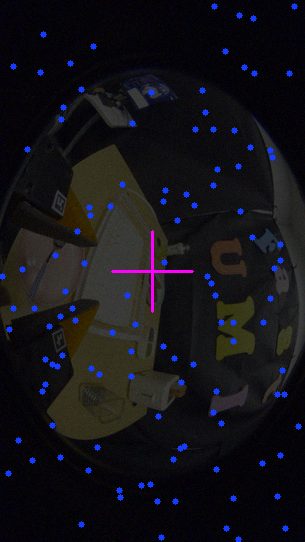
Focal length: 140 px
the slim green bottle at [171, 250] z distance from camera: 66.8 cm
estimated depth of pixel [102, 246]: 35.3 cm
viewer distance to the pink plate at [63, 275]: 22.4 cm
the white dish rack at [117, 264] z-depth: 41.5 cm
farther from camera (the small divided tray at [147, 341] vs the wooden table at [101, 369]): the small divided tray
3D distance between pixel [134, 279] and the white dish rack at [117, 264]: 11.0 cm
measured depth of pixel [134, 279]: 49.9 cm
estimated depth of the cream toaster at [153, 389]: 34.1 cm
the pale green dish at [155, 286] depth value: 67.4 cm
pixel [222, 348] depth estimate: 55.2 cm
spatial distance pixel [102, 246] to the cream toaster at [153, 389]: 50.1 cm
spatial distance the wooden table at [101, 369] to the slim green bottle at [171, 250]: 61.1 cm
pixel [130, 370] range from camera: 42.1 cm
